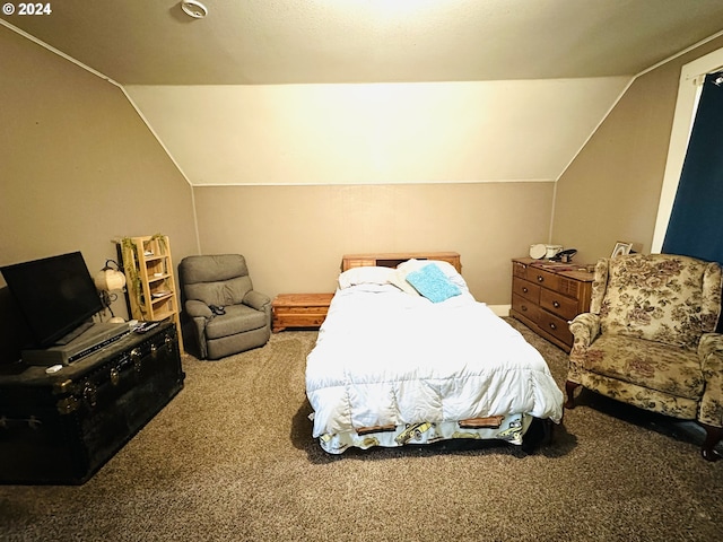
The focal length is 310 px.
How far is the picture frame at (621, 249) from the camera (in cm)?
282.4
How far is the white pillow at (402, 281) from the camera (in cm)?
308.2
